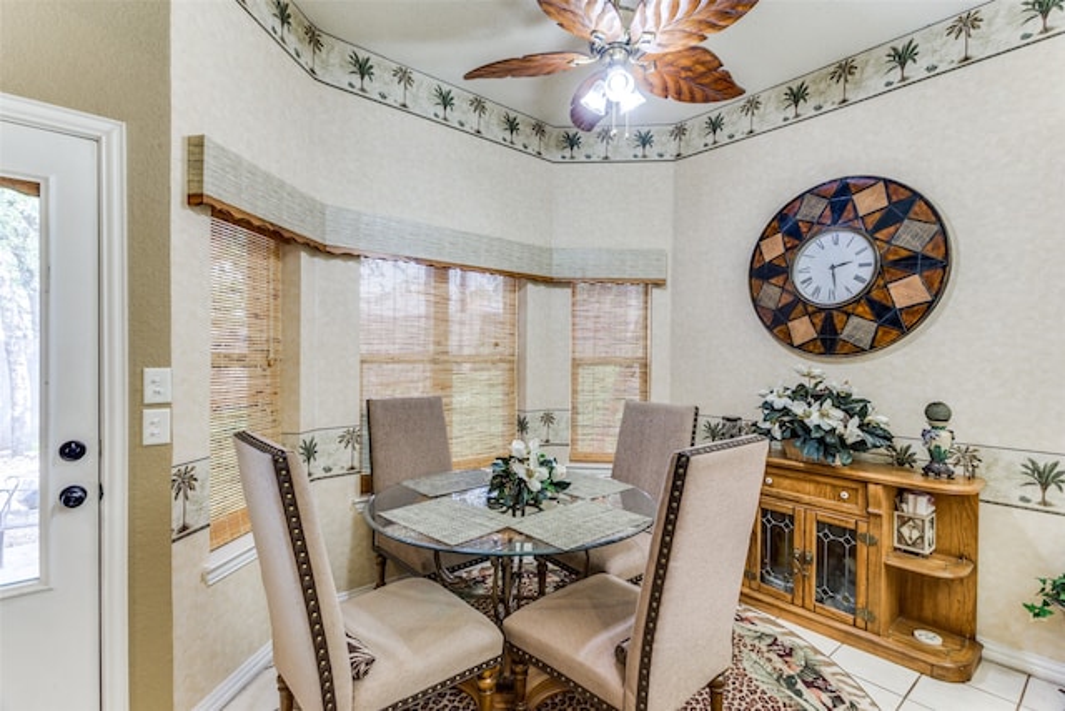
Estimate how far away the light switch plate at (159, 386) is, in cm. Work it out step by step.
Edges: (158, 367), (158, 404)
Actual span ~ 12.5 cm
Apparent span = 404 - 367 = 37 px
Focal length ~ 490 px
Distance = focal length * actual span / apparent span = 490 * 12.5 / 37 = 165.5 cm
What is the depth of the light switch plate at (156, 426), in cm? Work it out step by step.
Edges: (156, 408), (156, 445)
Actual span ~ 12.7 cm
Apparent span = 445 - 408 = 37 px
Distance = focal length * actual span / apparent span = 490 * 12.7 / 37 = 168.2 cm
